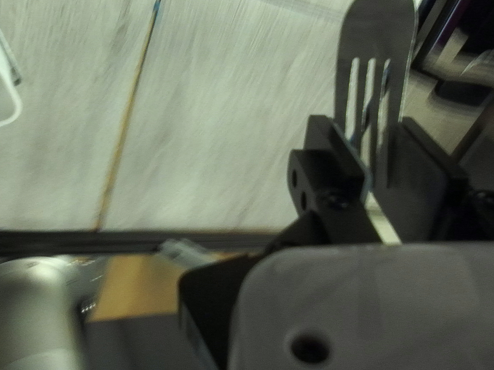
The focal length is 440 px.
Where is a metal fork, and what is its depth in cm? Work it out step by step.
Location: (378, 25)
Edge pixels: (339, 48), (410, 60)
Size in the image = √((410 - 339)² + (60 - 48)²) = 72 px
Actual size ≈ 2.6 cm
Distance = focal length × actual size / size in the image = 440 × 2.6 / 72 = 15.9 cm
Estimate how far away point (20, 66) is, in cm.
37.7
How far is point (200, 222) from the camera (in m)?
0.556
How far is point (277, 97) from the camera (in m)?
0.498
